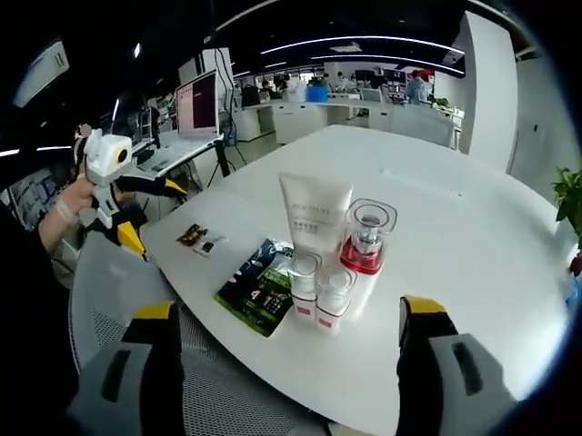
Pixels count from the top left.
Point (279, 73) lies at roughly 4.287 metres from the camera.
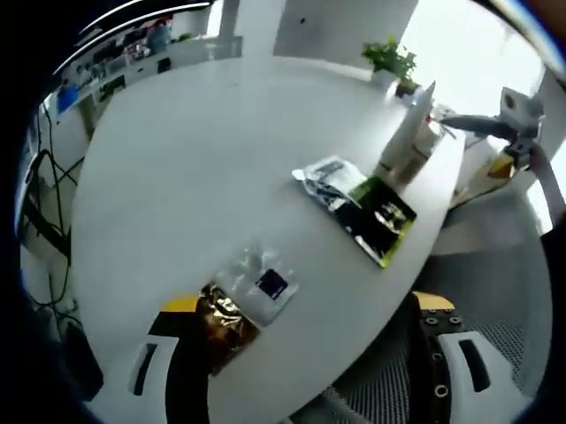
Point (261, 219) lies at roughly 0.193 metres from the camera.
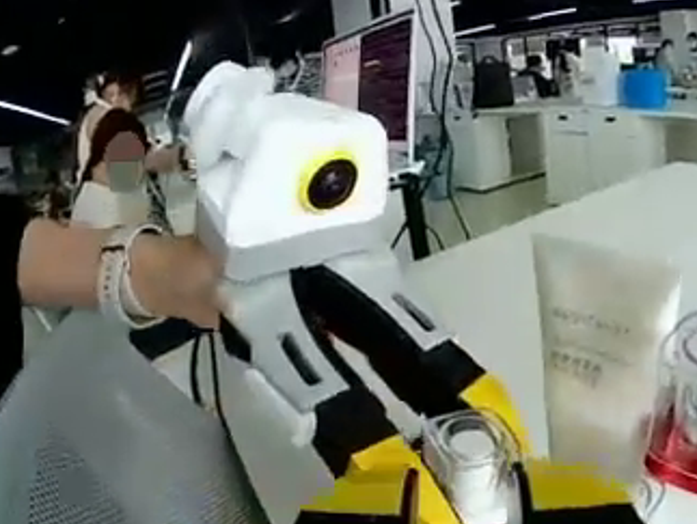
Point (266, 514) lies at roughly 0.290 metres from the camera.
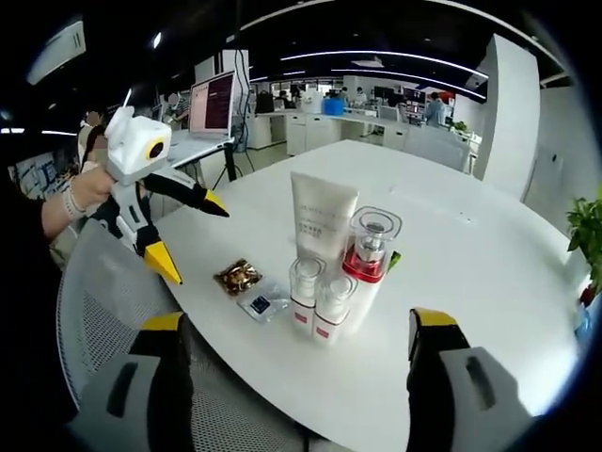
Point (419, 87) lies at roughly 3.379 metres from the camera.
